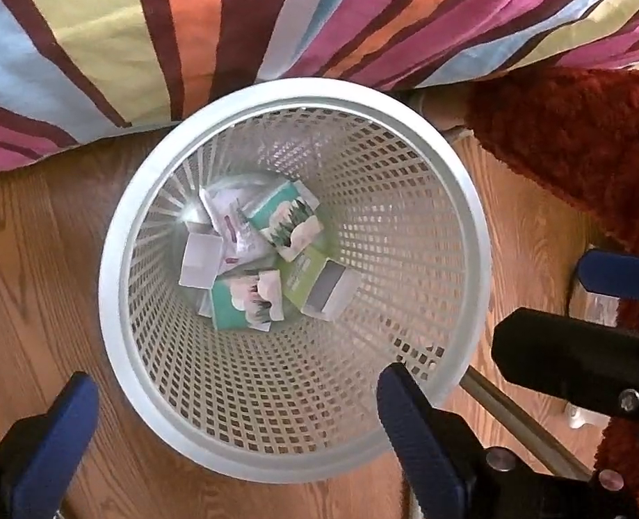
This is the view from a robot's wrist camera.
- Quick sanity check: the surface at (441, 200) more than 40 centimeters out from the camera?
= No
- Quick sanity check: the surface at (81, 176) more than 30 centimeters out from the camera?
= Yes
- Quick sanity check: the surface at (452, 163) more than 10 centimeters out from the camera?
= Yes
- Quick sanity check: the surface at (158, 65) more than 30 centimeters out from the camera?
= No
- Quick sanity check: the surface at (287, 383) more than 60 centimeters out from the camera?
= No
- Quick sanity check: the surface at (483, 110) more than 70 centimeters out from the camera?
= No
